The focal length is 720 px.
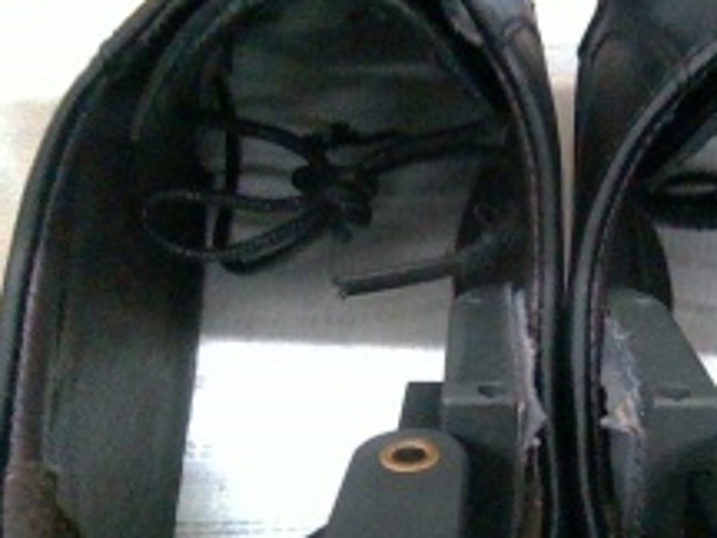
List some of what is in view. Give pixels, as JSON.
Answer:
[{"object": "black shoes", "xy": [326, 247]}]

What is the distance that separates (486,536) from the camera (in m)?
0.078

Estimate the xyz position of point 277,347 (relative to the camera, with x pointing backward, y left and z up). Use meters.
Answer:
(-0.219, 0.023, -0.023)

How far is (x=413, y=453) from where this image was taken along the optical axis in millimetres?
74

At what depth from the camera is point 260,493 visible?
7.47 inches

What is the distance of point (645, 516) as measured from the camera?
0.075 metres

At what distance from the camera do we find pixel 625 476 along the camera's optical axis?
77mm

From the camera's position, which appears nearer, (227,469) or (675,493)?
(675,493)

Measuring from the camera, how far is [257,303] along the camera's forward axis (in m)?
0.231

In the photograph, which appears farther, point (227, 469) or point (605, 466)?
point (227, 469)

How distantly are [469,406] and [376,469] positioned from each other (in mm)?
13

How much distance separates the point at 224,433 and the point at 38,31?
0.248 m

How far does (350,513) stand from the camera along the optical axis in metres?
0.065

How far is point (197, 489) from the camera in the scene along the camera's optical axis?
193 mm

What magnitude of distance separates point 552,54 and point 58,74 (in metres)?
0.211

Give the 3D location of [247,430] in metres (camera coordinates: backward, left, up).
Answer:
(-0.203, 0.030, -0.044)
